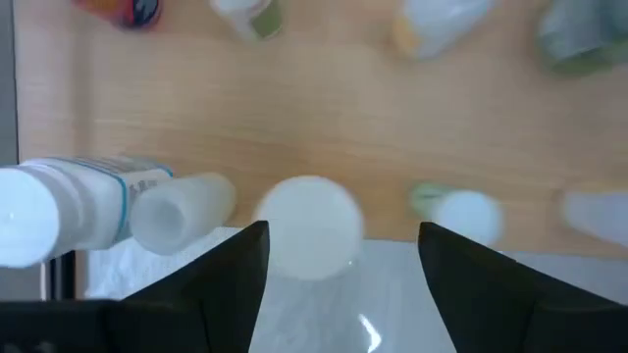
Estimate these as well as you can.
The range from the camera to point x=202, y=213 is 15 centimetres.
Of the two, point x=391, y=174 and point x=287, y=284, the farther is point x=287, y=284.
Along the camera's viewing axis, point x=590, y=231 is 20 centimetres out.
The distance from the camera to point x=490, y=228 is 14 centimetres.
From where the picture was taken, point x=317, y=210 is about 14 centimetres away.
The estimated depth of point x=7, y=214 from the camera is 12 centimetres.
Point x=317, y=210 and point x=287, y=284 are 25 centimetres apart.
